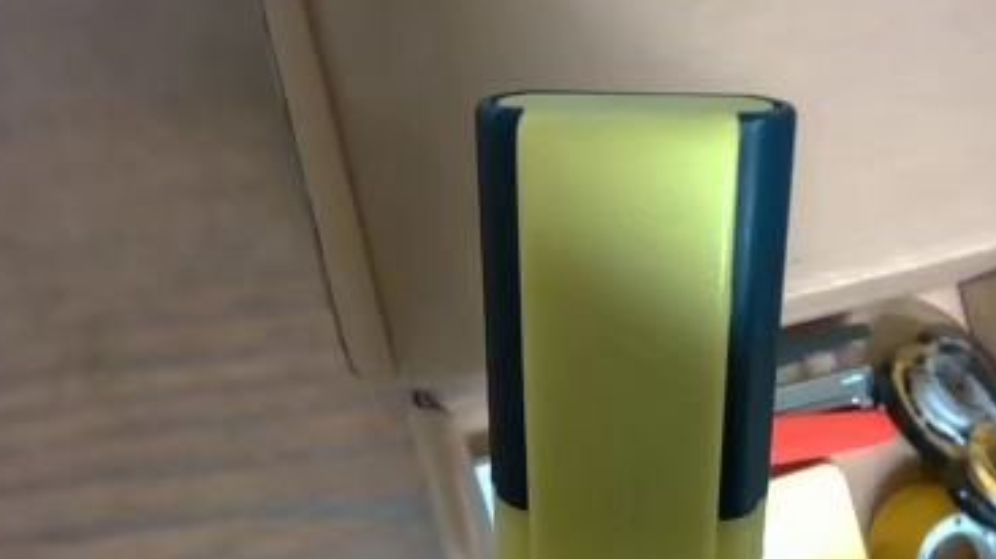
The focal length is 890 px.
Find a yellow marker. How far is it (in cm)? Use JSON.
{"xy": [633, 180], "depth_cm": 6.4}
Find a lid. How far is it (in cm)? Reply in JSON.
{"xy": [934, 6], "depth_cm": 20.1}
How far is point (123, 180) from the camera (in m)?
0.266
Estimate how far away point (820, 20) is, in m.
0.195
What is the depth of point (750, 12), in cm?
19.1
